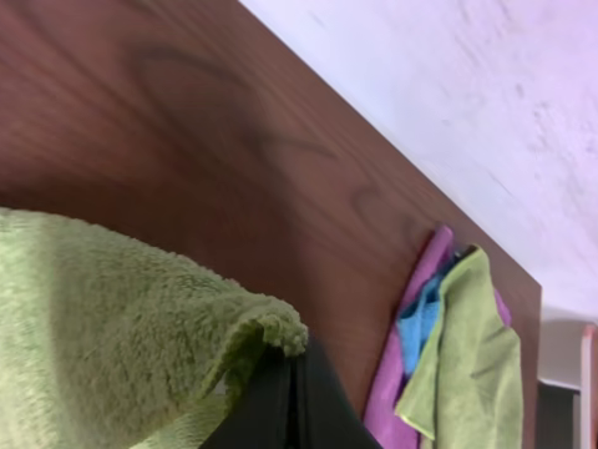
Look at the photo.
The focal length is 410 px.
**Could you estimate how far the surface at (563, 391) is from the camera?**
98.3 cm.

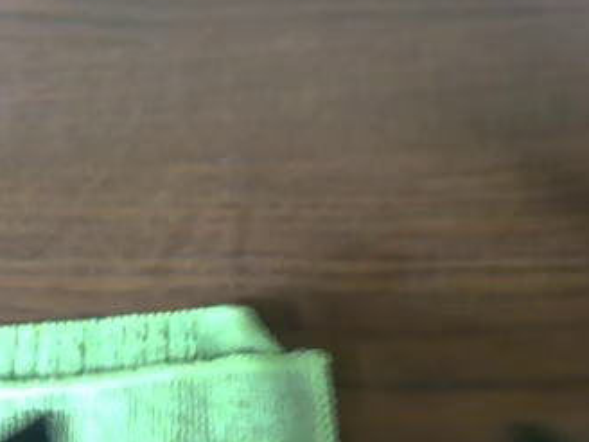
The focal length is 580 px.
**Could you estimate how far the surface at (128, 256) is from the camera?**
20.3 cm.

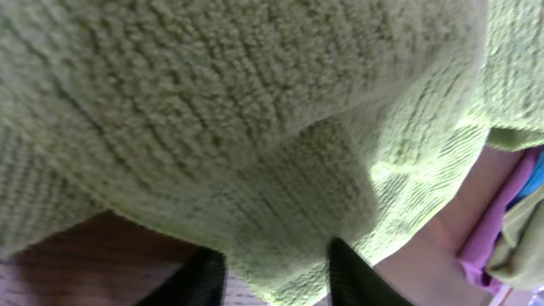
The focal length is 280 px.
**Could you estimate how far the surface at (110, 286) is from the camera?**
7.9 cm.

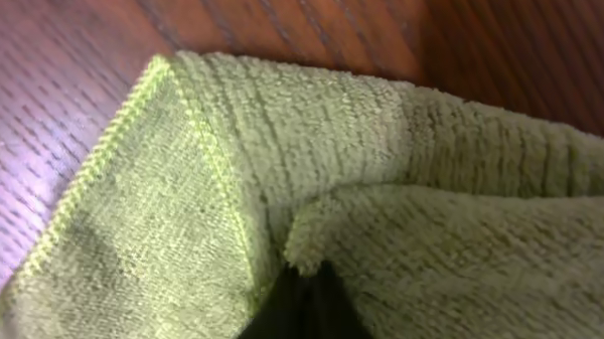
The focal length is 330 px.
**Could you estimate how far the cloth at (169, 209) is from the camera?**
9.6 cm.

